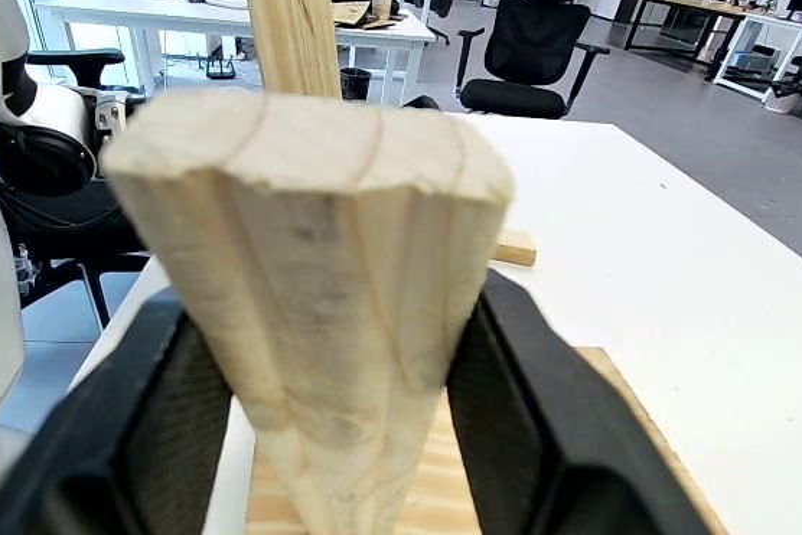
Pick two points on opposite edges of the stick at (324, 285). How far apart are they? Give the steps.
True size ≈ 5.3 cm
Edge pixels: (212, 349), (509, 181)
Apparent size = √((509 - 212)² + (349 - 181)²) = 341 px
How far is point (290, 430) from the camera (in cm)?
8.6
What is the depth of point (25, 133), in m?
0.306
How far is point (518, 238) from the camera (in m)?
0.381
